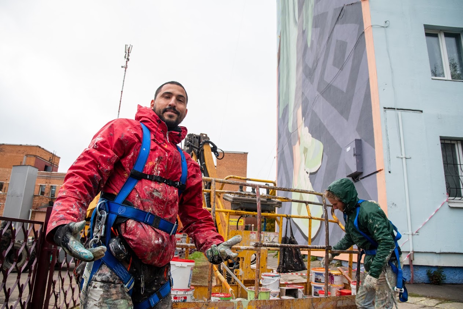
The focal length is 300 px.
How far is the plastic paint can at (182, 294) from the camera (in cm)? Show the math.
Endpoints: (171, 295), (193, 293)
Actual span ≈ 28.2 cm
Apparent span = √((193 - 171)² + (295 - 293)²) = 22 px
Depth = focal length · actual span / apparent span = 300 · 28.2 / 22 = 384.5 cm
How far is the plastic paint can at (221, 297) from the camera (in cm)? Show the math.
Endpoints: (211, 296), (232, 296)
Actual span ≈ 29.3 cm
Apparent span = 232 - 211 = 21 px
Depth = focal length · actual span / apparent span = 300 · 29.3 / 21 = 418.6 cm
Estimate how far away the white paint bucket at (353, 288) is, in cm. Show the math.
Endpoints: (353, 280), (353, 295)
Actual span ≈ 22.4 cm
Apparent span = 295 - 280 = 15 px
Depth = focal length · actual span / apparent span = 300 · 22.4 / 15 = 448.0 cm
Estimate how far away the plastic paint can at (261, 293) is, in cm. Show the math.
Endpoints: (247, 293), (270, 292)
Actual span ≈ 32.8 cm
Apparent span = √((270 - 247)² + (293 - 292)²) = 23 px
Depth = focal length · actual span / apparent span = 300 · 32.8 / 23 = 427.8 cm
